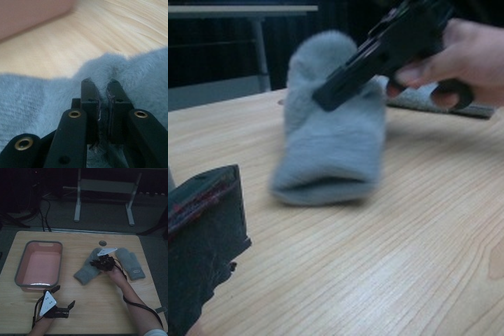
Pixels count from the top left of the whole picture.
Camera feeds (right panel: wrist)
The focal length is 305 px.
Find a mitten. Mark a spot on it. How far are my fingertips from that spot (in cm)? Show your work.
Where the fingertips would meet: pixel (388, 188), depth ≈ 11.4 cm
Mitten: pixel (328, 126), depth ≈ 26.7 cm
Forward = object depth − fingertip depth = 26.7 − 11.4 = 15.3 cm
Right of the fingertips ≈ -4.0 cm
Down from the fingertips ≈ -4.4 cm
Straight-line distance = √(forward² + right² + down²) = √(15.3² + (-4.0)² + (-4.4)²) = 16.4 cm
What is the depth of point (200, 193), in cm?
7.0
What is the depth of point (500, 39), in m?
0.249
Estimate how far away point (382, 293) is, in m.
0.161
